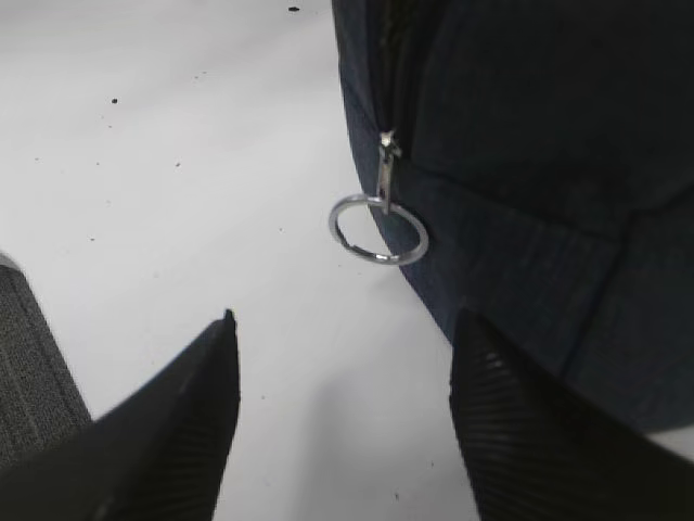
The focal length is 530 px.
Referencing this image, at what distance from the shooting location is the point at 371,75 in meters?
0.12

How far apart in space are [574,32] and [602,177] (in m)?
0.03

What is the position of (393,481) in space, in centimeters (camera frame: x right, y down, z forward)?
(1.4, 7.6, 16.9)

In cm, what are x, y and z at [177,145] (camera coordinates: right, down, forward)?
(-8.6, -4.7, 26.8)

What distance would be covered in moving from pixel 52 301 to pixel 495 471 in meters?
0.19

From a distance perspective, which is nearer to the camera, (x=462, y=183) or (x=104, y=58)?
(x=462, y=183)

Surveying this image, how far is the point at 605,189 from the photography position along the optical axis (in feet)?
0.33

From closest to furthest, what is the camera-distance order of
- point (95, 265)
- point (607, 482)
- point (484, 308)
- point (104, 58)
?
point (607, 482) → point (484, 308) → point (95, 265) → point (104, 58)

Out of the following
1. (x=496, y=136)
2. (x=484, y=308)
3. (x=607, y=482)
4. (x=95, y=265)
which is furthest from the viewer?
(x=95, y=265)

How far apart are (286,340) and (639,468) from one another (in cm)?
14.5

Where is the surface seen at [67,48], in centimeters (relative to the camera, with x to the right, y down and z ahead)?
(-17.4, -11.9, 33.1)

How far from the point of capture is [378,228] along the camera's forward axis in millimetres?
206

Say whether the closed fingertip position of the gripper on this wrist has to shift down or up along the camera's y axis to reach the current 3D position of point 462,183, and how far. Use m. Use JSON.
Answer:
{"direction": "up", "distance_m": 0.038}

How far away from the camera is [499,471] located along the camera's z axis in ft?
0.30

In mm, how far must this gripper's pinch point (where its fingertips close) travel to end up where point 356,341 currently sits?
76

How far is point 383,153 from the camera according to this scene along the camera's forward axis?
0.13m

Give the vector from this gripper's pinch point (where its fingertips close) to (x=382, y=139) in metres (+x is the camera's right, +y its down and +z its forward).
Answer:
(0.009, -0.049, 0.004)

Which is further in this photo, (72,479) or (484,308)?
(484,308)

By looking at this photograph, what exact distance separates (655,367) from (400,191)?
77 mm

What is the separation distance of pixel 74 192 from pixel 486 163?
0.21 m

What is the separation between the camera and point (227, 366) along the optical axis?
108 mm

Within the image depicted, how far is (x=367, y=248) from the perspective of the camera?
218 millimetres

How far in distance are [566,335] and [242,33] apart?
27.2 centimetres

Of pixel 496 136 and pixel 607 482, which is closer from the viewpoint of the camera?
pixel 607 482

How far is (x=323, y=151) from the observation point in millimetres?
256

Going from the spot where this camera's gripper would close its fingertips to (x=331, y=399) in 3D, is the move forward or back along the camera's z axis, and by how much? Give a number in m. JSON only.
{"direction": "forward", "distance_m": 0.064}

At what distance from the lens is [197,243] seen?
0.751 ft
